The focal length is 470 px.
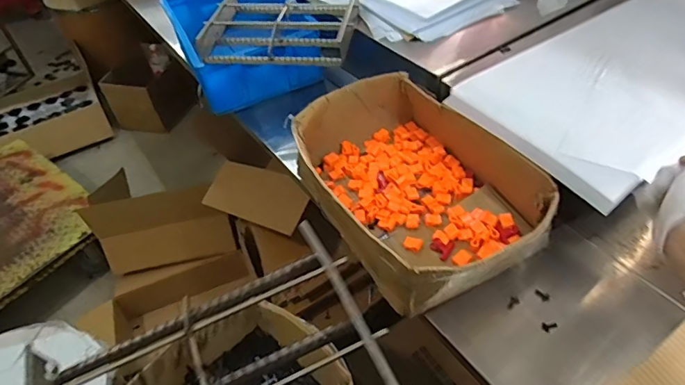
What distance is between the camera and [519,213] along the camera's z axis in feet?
2.642

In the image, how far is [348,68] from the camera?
1220 mm

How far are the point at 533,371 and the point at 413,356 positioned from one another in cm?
68.7

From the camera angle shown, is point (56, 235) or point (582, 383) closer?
point (582, 383)

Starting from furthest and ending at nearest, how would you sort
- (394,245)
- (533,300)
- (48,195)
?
(48,195), (394,245), (533,300)

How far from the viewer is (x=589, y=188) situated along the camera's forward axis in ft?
2.180

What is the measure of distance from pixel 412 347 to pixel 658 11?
971 millimetres

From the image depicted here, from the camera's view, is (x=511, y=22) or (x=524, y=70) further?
(x=511, y=22)

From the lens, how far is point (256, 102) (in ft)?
3.898

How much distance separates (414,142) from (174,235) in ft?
3.338

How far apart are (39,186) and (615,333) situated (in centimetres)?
195.9

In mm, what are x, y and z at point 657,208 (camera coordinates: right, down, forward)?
(320, 16, 479)

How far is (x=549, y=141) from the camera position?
74.7 cm

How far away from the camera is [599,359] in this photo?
0.658m

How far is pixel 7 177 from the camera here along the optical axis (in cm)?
194.1

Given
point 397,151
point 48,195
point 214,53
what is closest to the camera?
point 397,151

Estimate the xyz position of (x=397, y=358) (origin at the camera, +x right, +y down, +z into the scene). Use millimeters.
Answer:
(151, 458, 1305)

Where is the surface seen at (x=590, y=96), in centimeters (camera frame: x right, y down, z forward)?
(40.9, -15.7, 77.8)

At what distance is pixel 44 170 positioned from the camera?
193.3cm

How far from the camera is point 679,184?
445 millimetres

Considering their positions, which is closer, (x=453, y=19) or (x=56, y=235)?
(x=453, y=19)

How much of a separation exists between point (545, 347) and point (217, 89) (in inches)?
33.23

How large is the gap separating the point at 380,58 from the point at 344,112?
213mm
